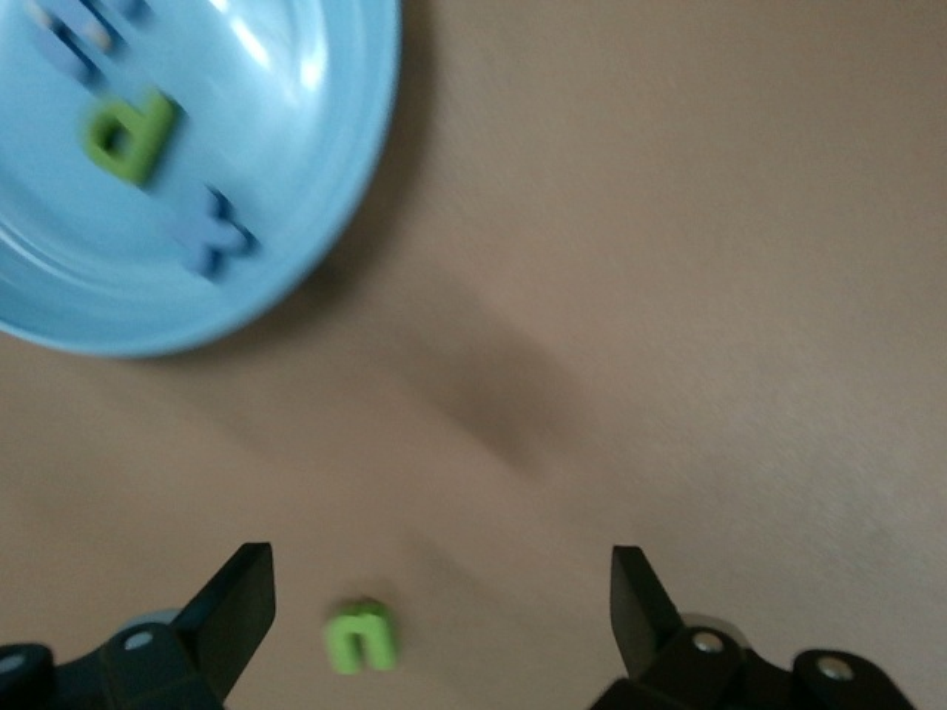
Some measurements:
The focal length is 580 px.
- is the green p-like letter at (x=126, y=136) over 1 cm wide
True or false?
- True.
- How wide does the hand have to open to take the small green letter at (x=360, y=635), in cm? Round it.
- 3 cm.
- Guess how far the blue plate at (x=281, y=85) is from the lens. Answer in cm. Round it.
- 19 cm.
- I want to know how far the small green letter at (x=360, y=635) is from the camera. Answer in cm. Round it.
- 22 cm.
